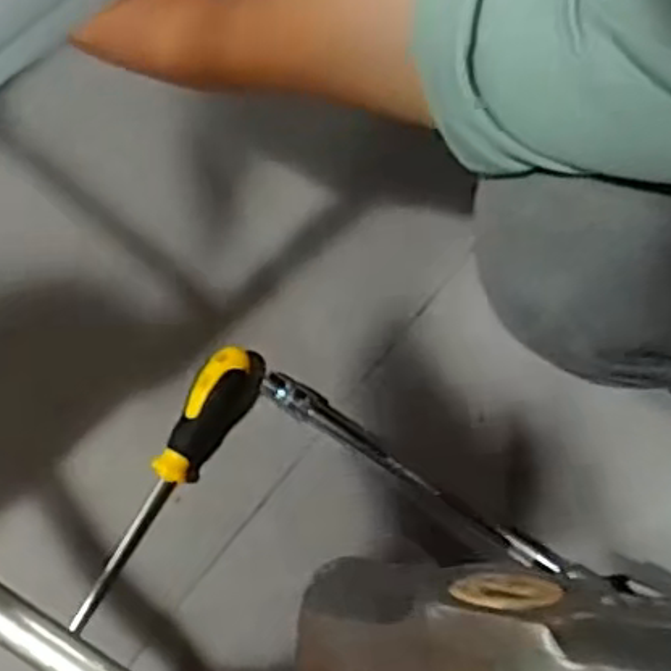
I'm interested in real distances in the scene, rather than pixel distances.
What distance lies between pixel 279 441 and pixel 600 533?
256mm

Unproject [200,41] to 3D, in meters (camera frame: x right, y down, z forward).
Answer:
(-0.065, -0.138, 0.453)

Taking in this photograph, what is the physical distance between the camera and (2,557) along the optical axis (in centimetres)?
63.9

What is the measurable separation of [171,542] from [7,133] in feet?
1.02

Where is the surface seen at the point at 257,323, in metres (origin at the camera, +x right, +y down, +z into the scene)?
(-0.059, -0.008, 0.698)

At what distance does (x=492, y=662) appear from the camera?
0.24m

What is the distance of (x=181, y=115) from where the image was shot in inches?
27.40

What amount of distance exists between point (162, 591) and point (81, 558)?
6.2 cm

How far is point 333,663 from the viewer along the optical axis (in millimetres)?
266

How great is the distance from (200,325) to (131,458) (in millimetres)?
112

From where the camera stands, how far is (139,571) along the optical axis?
65.5 centimetres

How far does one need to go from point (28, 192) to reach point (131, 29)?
25.8 centimetres

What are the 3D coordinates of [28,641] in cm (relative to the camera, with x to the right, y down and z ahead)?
(-8.2, 8.2, 24.3)

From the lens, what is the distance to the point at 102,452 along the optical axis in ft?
2.16

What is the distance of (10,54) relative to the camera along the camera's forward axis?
39.7 centimetres

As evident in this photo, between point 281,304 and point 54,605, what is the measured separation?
0.27 metres

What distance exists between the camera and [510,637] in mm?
241

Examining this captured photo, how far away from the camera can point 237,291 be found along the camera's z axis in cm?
69.3
